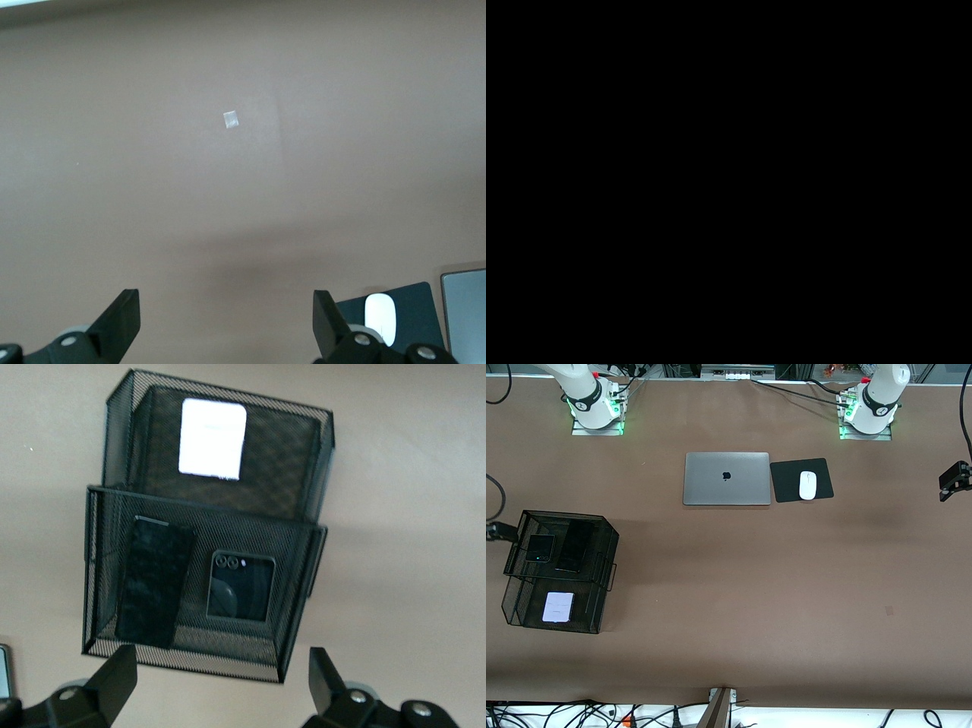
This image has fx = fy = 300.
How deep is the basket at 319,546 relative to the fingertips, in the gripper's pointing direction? 0.17 meters
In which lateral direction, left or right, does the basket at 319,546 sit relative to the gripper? right
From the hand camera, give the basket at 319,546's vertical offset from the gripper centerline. up by 0.04 meters
